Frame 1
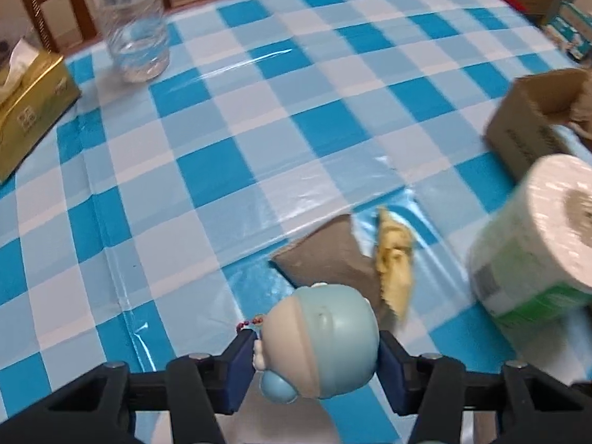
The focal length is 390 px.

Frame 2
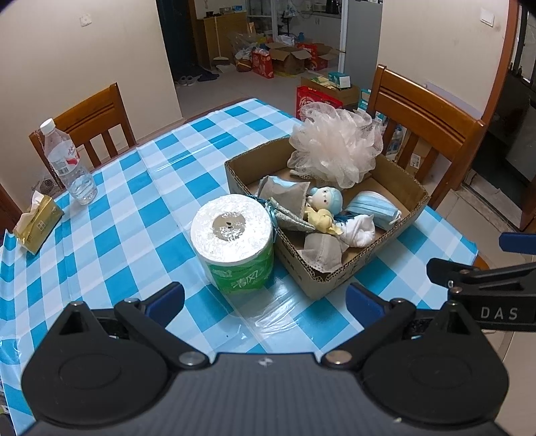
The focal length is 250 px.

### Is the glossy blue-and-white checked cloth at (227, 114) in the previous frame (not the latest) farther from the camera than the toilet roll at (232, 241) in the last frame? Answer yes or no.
yes

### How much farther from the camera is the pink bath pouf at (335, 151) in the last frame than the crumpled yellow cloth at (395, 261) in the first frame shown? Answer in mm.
107 millimetres

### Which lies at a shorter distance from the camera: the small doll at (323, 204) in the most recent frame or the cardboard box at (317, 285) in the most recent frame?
the cardboard box

